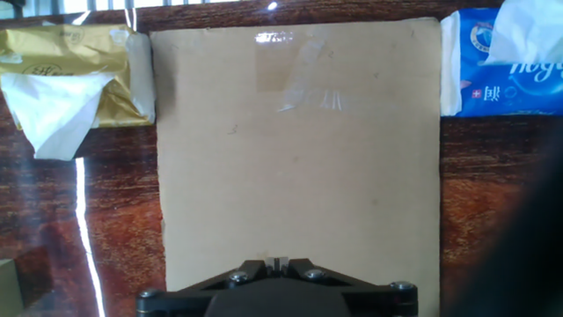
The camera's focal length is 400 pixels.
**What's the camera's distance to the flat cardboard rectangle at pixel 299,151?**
About 40.5 cm

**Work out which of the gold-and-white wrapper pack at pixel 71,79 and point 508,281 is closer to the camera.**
The gold-and-white wrapper pack at pixel 71,79

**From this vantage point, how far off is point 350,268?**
About 41.5 cm

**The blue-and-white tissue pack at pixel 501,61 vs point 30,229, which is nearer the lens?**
The blue-and-white tissue pack at pixel 501,61

